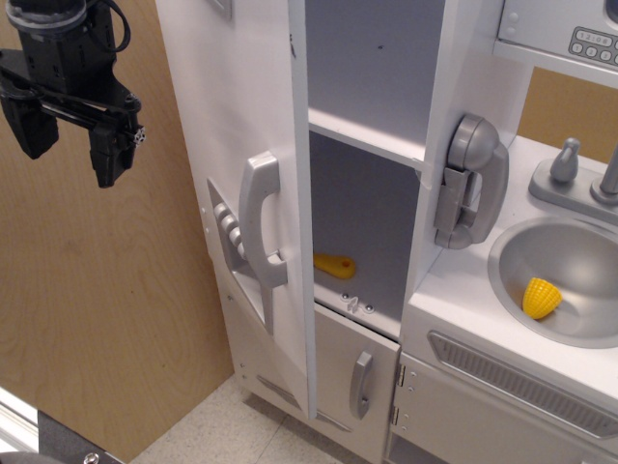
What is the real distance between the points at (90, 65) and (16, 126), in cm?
6.9
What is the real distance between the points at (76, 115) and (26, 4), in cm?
7.2
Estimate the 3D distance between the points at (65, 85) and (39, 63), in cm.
1.7
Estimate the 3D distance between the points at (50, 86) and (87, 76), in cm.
2.1
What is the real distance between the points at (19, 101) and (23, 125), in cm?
1.6
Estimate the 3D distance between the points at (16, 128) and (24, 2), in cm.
9.6
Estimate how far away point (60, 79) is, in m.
0.328
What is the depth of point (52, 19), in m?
0.302
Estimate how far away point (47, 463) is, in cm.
26.2
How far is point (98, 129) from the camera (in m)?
0.342
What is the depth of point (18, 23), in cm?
29.8
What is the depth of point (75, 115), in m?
0.354
